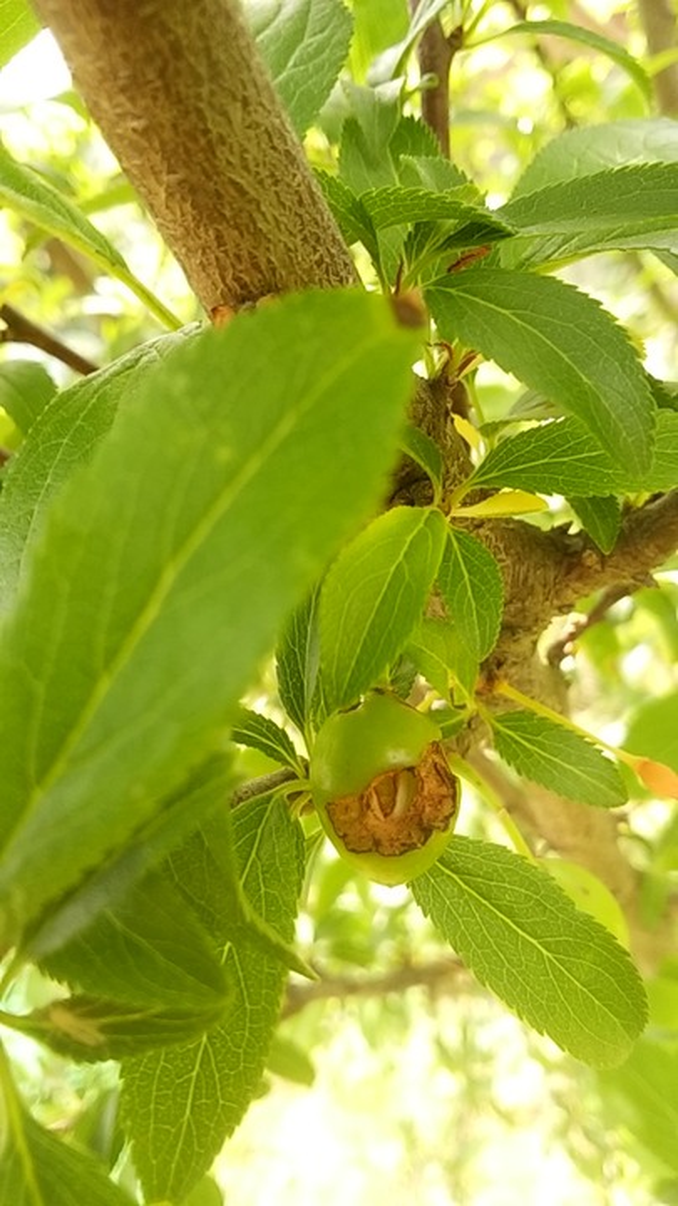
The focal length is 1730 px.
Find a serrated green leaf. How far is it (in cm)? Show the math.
Position in the image: (536, 948)
Endpoints: (441, 858), (631, 1042)
Size in pixels = √((631 − 441)² + (1042 − 858)²) = 264 px
Actual size ≈ 3.7 cm
Depth = focal length × actual size / size in pixels = 1730 × 3.7 / 264 = 24.2 cm
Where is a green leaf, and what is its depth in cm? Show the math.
Position in the image: (233, 1049)
Endpoints: (163, 1196), (280, 804)
Size in pixels = √((280 − 163)² + (1196 − 804)²) = 409 px
Actual size ≈ 5.0 cm
Depth = focal length × actual size / size in pixels = 1730 × 5.0 / 409 = 21.1 cm
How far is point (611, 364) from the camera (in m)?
0.210
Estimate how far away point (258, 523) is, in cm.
14.3
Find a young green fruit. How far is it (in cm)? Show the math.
Position in the image: (384, 788)
Endpoints: (365, 699), (405, 881)
Size in pixels = √((405 − 365)² + (881 − 699)²) = 186 px
Actual size ≈ 2.3 cm
Depth = focal length × actual size / size in pixels = 1730 × 2.3 / 186 = 21.4 cm
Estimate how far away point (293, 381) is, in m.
0.144
